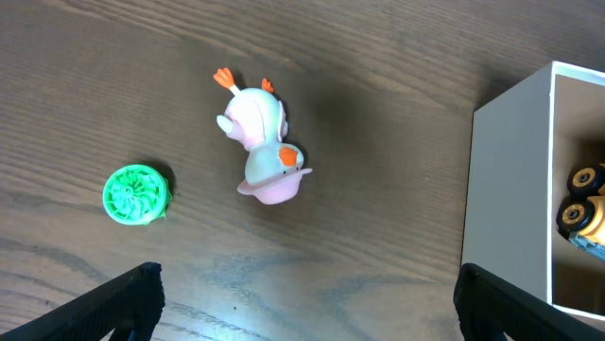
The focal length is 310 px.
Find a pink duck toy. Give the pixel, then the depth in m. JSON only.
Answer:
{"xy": [263, 155], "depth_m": 0.254}

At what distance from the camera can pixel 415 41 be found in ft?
1.155

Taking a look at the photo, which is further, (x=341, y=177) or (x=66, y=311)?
(x=341, y=177)

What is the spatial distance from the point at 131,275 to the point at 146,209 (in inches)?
7.58

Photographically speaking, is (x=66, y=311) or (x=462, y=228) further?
(x=462, y=228)

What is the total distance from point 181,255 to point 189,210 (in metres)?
0.040

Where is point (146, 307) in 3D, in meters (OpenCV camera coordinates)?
(-0.047, 0.040, 0.089)

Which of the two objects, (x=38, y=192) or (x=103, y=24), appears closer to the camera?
(x=38, y=192)

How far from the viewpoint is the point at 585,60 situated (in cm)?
37.0

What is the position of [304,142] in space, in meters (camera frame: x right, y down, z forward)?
(0.000, -0.029, 0.312)

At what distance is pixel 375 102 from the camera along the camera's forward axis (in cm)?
33.0

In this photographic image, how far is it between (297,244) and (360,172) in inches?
3.74

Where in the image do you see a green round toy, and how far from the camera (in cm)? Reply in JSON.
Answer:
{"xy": [137, 193], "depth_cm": 25.8}

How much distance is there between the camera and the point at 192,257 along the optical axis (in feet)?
0.910

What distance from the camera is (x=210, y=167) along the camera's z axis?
0.974 feet

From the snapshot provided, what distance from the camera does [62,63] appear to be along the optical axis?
0.306 metres

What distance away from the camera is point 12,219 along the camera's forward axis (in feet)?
0.884

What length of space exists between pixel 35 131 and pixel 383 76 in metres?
0.352

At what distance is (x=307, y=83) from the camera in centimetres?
32.7
